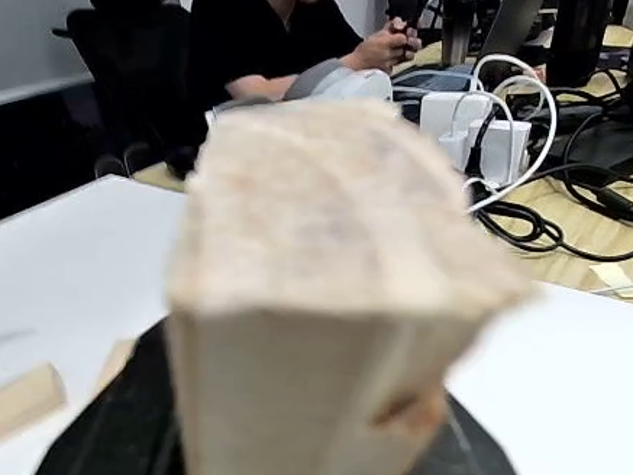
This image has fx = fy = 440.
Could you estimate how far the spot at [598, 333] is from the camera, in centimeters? 29.7 cm
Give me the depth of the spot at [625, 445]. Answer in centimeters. 22.9 cm
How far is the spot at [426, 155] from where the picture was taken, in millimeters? 65 mm
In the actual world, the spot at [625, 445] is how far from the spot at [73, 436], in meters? 0.270 m
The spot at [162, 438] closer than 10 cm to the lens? yes
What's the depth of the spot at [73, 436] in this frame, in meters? 0.055 m
